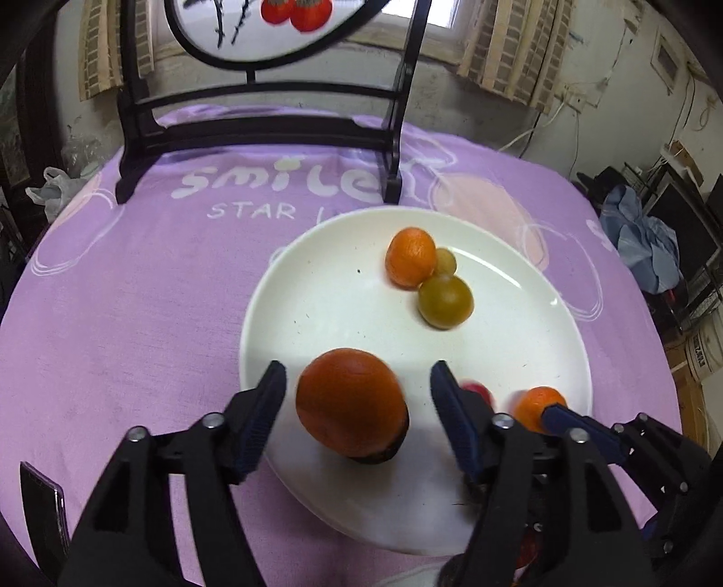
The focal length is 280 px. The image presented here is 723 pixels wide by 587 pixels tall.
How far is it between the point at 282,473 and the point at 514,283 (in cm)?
23.2

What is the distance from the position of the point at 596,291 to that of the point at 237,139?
484mm

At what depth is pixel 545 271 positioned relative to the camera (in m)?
0.252

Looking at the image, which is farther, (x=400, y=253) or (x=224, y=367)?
(x=400, y=253)

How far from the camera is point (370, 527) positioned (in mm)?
99

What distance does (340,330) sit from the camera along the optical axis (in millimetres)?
186

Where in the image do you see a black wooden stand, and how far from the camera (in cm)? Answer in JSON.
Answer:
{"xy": [253, 136], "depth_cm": 27.7}

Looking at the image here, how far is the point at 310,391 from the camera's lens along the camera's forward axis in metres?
0.092

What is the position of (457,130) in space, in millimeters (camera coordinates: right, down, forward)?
(359, -602, 825)

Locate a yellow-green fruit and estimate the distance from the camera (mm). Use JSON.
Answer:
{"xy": [445, 301], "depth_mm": 178}

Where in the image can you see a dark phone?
[43, 510]

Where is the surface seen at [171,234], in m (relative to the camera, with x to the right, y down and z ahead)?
(-0.172, -0.058, 0.212)

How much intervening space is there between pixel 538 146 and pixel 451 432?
1.188 m

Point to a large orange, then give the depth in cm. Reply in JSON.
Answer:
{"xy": [350, 409], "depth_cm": 8.8}

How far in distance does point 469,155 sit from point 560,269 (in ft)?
0.745

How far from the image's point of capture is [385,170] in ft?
0.954

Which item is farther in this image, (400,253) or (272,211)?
(272,211)

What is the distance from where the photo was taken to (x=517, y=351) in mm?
194

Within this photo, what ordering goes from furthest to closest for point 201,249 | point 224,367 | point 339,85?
point 339,85, point 201,249, point 224,367

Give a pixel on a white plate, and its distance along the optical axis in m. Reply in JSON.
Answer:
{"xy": [326, 289], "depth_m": 0.200}

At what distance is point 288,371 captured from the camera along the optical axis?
0.160 metres

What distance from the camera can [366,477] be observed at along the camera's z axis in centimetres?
13.1
